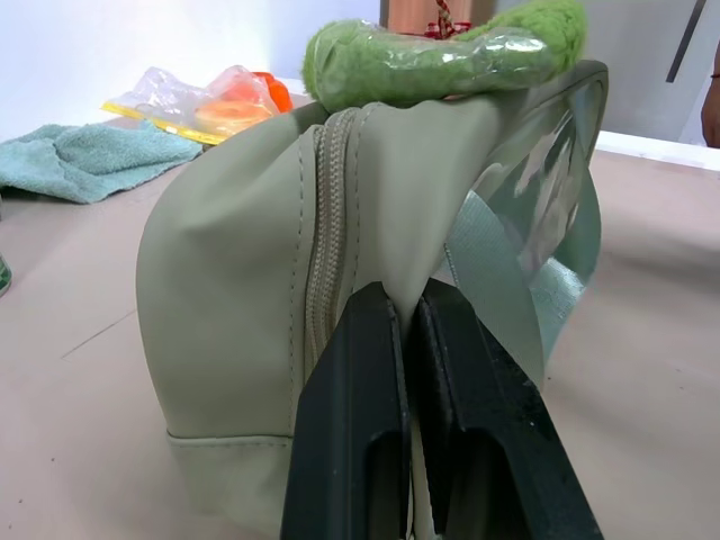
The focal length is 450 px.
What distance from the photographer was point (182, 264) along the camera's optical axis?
0.349 feet

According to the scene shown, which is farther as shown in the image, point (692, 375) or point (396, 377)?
point (692, 375)

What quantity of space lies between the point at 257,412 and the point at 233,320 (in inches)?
1.06

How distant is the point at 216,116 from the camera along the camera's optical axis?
52.2cm

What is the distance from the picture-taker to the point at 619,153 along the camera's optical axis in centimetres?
57.2

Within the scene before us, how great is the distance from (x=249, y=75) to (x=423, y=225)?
1.761 ft

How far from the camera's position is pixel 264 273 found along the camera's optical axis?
106 millimetres

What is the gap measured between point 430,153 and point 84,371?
0.785 ft

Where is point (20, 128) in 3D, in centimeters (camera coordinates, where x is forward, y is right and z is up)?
(54.4, -41.9, 17.4)

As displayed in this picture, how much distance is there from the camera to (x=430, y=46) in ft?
0.37

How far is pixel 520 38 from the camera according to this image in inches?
4.42

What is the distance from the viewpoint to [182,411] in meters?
0.12

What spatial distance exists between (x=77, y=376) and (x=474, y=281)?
232mm

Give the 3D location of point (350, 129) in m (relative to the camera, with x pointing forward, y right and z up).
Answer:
(0.104, -0.002, 0.033)

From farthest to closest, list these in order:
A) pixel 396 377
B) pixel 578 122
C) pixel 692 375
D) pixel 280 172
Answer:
pixel 692 375, pixel 578 122, pixel 280 172, pixel 396 377

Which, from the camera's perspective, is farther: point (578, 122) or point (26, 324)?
point (26, 324)

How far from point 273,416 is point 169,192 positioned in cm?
6.4

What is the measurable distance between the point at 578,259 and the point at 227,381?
0.19 metres

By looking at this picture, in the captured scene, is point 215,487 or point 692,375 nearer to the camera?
point 215,487

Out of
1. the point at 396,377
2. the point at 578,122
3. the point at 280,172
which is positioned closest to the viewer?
the point at 396,377

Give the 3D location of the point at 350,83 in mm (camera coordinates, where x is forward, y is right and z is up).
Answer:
(121, -3, 51)

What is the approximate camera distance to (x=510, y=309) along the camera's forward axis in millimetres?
127

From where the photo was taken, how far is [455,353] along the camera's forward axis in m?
0.07
